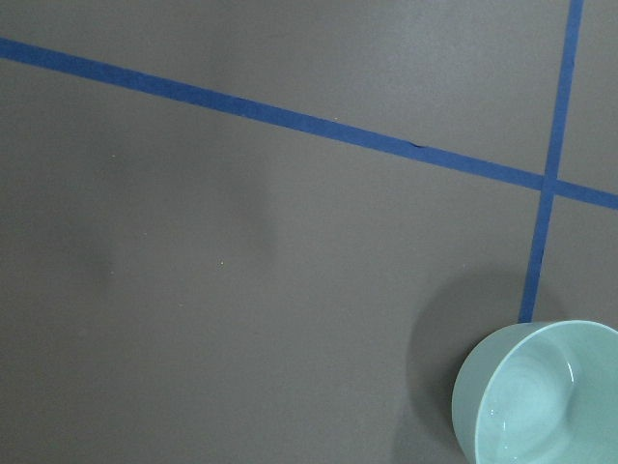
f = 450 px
1. Which has the larger distance to the camera, pixel 108,335 or pixel 551,26?
pixel 551,26
2. Depth of pixel 371,201 from the viewer?
26.9 cm
3. Has pixel 2,107 got more than 10 cm of space between it and the camera? Answer yes or no.
yes
4. Estimate depth: pixel 444,43.
27.6 cm
5. Tell me the distance from the camera to pixel 366,136.
26.8 cm
6. What distance separates pixel 504,110 from the camera?
28.5 cm
7. how far is pixel 108,335 from pixel 371,201 in real life
16.6 cm
